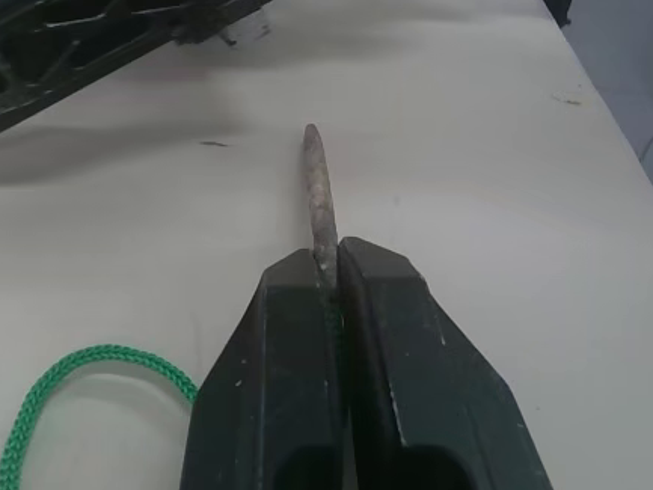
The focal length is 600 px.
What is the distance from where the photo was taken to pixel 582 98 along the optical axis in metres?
0.163

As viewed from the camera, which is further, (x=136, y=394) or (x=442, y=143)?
(x=442, y=143)

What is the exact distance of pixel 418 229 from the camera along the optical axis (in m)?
0.120

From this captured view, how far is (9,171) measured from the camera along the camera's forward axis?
11.2 centimetres

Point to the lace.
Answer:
[15, 448]

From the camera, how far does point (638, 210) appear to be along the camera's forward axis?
0.136m

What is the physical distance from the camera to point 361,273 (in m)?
0.081

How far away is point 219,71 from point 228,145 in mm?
27

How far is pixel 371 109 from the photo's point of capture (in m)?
0.143

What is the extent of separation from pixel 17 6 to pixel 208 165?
0.153ft

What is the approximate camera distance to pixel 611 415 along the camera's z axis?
3.93 inches

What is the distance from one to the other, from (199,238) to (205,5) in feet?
0.150

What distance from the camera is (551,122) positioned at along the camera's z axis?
0.154 meters

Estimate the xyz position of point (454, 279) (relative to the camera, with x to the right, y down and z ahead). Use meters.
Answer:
(0.024, 0.006, 0.114)

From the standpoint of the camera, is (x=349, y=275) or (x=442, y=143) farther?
(x=442, y=143)

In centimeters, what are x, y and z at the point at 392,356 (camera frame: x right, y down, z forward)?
(0.7, 1.2, 6.8)

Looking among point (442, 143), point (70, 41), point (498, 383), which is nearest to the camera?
point (498, 383)

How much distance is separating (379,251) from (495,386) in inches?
1.15
